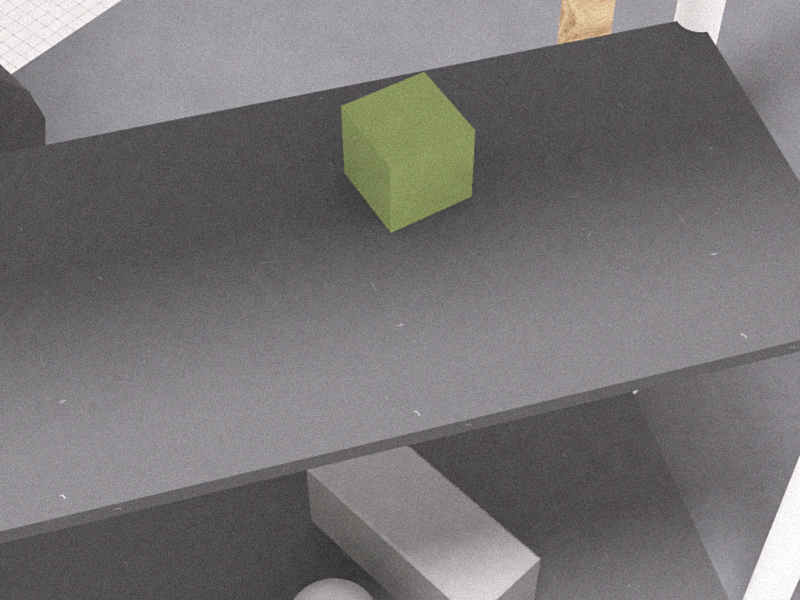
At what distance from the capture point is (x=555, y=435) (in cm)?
72.5

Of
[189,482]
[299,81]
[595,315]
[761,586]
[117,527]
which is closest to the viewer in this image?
[189,482]

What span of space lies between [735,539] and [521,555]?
12.7 centimetres

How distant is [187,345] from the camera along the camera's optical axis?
46.4cm

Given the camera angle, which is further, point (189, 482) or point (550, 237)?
point (550, 237)

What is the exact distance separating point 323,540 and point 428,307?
0.247 m

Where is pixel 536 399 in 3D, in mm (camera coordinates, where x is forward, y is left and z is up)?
(451, -42, -31)

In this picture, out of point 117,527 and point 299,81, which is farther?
point 299,81

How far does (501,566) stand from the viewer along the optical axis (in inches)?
24.62

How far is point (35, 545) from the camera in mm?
688

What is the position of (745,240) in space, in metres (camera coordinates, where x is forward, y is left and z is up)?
(0.491, -0.116, 0.020)

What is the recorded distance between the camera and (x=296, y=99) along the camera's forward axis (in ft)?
1.749

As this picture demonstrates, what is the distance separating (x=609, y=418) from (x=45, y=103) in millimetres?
395

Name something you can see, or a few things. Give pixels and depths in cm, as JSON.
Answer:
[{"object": "cube", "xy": [408, 151], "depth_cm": 47.2}]

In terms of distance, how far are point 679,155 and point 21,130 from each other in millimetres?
278

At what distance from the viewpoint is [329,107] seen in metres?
0.530

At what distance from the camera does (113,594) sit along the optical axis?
2.204ft

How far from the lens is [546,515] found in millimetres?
697
